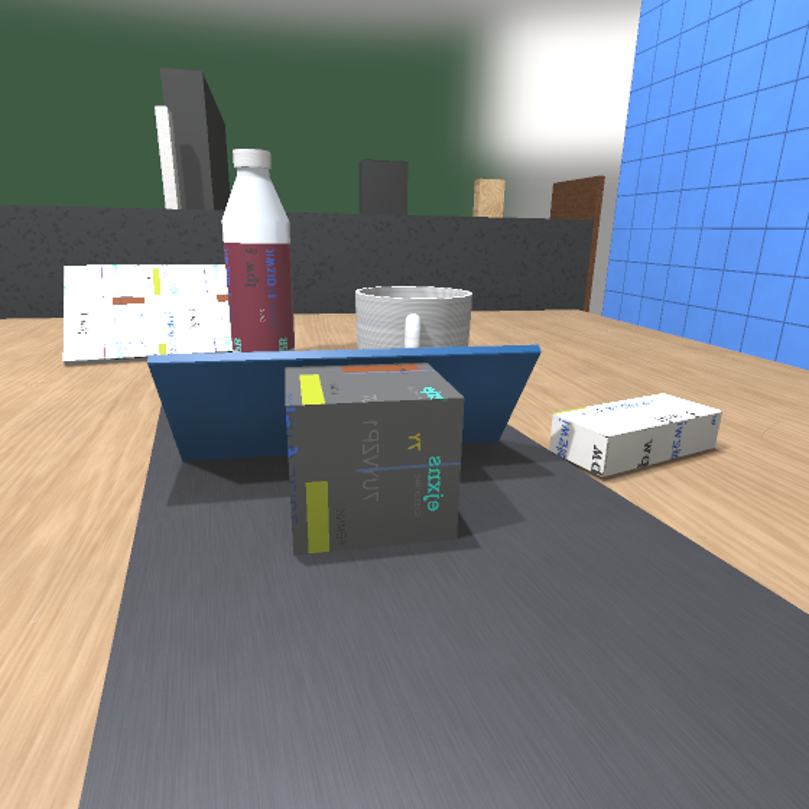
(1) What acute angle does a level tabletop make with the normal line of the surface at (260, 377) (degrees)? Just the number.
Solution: 35
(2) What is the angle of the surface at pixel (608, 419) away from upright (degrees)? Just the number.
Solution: 90
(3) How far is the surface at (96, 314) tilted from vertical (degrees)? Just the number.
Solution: 48
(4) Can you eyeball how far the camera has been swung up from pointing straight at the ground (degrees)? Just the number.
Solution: 72
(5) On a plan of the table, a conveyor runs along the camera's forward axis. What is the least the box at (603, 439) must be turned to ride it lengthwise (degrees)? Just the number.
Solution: 62
